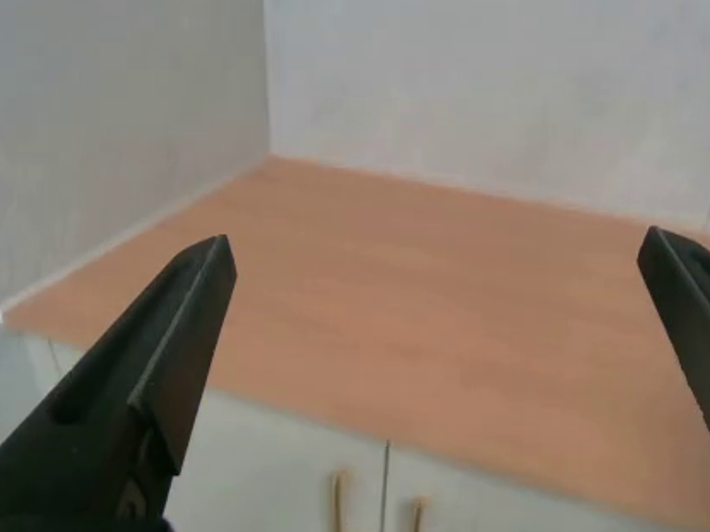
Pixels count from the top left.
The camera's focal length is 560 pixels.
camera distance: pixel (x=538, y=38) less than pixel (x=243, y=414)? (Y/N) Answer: N.
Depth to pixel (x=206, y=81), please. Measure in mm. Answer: Around 872 mm.
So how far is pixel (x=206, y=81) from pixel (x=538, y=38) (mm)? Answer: Around 506 mm.
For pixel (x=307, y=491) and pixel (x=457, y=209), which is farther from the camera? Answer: Pixel (x=457, y=209).
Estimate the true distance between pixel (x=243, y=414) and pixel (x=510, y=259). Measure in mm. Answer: Around 407 mm.
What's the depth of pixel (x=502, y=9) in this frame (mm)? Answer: Around 827 mm.
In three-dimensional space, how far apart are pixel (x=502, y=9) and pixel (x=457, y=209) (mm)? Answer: Around 307 mm.
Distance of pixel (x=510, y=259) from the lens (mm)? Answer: Around 747 mm.
